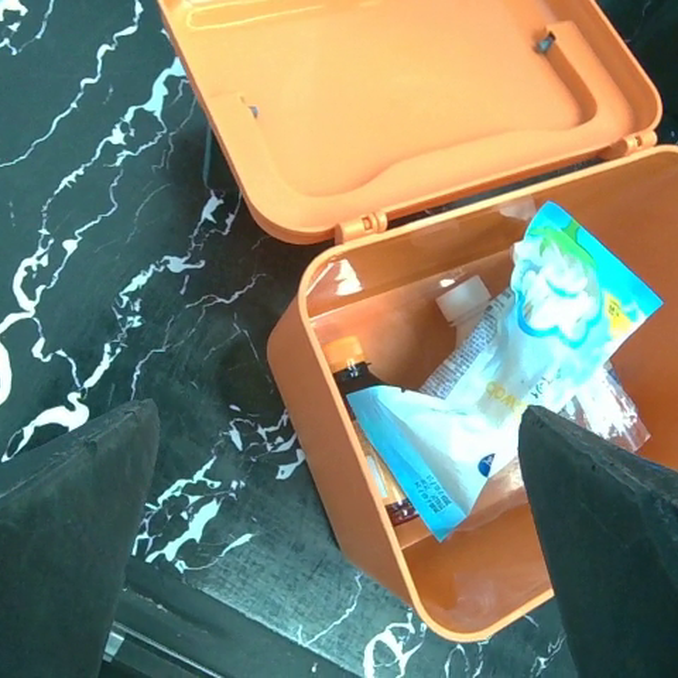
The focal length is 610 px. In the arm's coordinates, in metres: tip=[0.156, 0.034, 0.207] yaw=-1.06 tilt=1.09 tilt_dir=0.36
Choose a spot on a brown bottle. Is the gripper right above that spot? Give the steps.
Brown bottle: pixel (353, 375)
Where the gripper would land: (242, 443)
Error right in the picture ≈ 0.054 m
Error up in the picture ≈ 0.035 m
Picture right, in the arm's axes = (cos(yaw), sin(yaw)) = (cos(-1.06), sin(-1.06)) = (0.489, -0.872)
Picture up, in the arm's axes = (-sin(yaw), cos(yaw)) = (0.872, 0.489)
Move = error right × picture right + error up × picture up = 0.054 × (0.489, -0.872) + 0.035 × (0.872, 0.489) = (0.057, -0.030) m
Goal = tip + move = (0.156, 0.034) + (0.057, -0.030) = (0.213, 0.004) m
Distance to move = √(0.057² + (-0.030)²) = 0.064 m
Lined up (within 0.02 m)? 0.064 ≥ 0.02, so no
